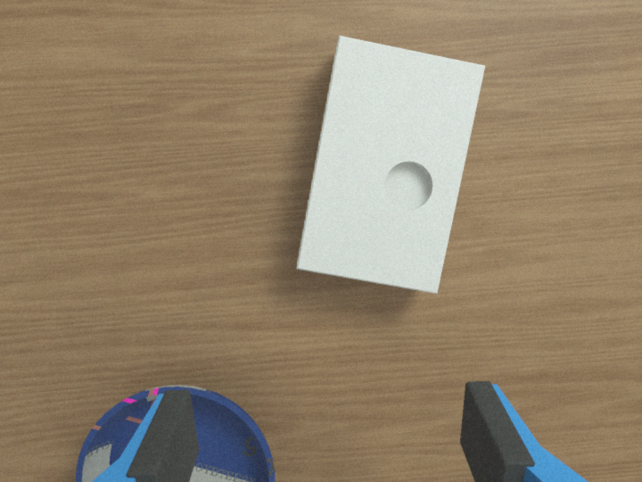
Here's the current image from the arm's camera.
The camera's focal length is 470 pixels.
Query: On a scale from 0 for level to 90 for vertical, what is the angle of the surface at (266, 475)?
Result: 66°
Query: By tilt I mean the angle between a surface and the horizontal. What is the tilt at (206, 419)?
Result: 0°
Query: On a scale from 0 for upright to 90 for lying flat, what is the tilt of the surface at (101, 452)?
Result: 30°
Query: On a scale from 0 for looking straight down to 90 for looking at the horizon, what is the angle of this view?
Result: 6°
